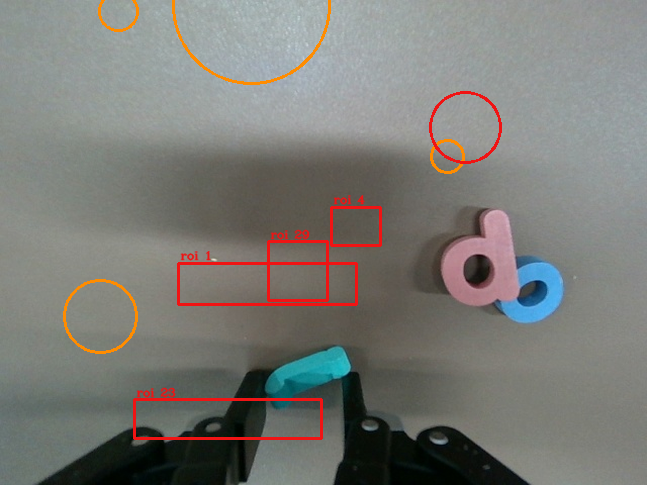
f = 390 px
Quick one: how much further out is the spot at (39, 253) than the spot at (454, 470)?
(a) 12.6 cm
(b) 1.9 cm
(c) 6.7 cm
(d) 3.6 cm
(d) 3.6 cm
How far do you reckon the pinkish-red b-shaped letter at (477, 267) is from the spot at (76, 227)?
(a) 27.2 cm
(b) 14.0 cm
(b) 14.0 cm
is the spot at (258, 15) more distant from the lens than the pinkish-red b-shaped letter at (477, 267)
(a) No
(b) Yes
(a) No
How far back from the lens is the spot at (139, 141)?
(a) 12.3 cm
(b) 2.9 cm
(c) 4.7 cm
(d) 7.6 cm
(a) 12.3 cm
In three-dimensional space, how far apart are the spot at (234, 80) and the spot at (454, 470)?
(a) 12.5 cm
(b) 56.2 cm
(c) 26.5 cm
(a) 12.5 cm
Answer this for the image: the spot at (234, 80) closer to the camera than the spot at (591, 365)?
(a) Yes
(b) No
(a) Yes
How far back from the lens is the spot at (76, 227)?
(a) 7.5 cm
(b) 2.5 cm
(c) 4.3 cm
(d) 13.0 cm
(d) 13.0 cm
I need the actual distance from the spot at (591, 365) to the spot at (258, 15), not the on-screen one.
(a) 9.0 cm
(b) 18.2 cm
(b) 18.2 cm
